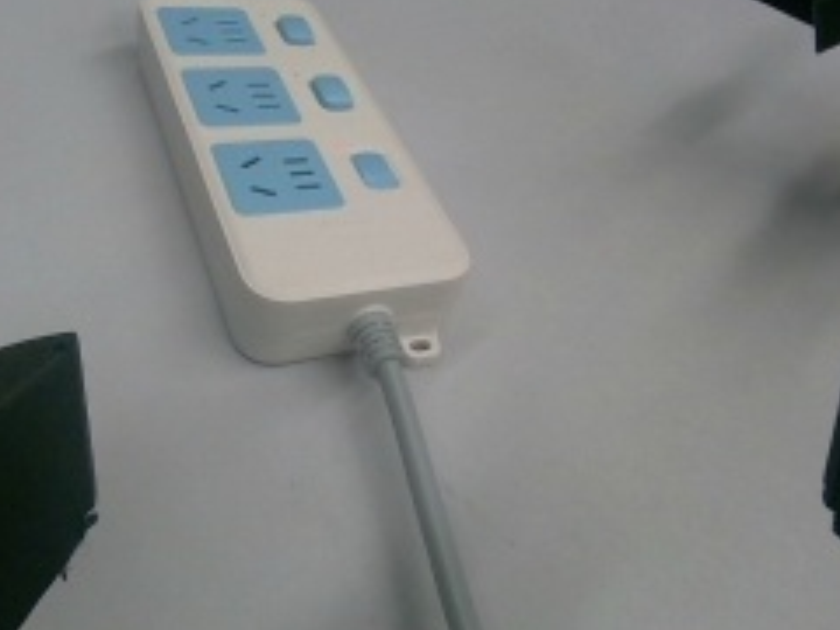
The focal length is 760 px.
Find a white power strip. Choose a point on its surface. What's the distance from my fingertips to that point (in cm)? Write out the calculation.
Where the fingertips would meet: pixel (453, 358), depth: about 11.4 cm
White power strip: pixel (330, 239), depth: about 21.9 cm
Forward = object depth - fingertip depth = 21.9 - 11.4 = 10.5 cm
Right of the fingertips: about -2.6 cm
Down from the fingertips: about -2.7 cm
Straight-line distance = sqrt(forward^2 + right^2 + down^2) = sqrt(10.5^2 + (-2.6)^2 + (-2.7)^2) = 11.1 cm
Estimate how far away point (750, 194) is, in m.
0.35
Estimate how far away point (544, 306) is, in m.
0.27
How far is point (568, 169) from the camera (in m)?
0.33
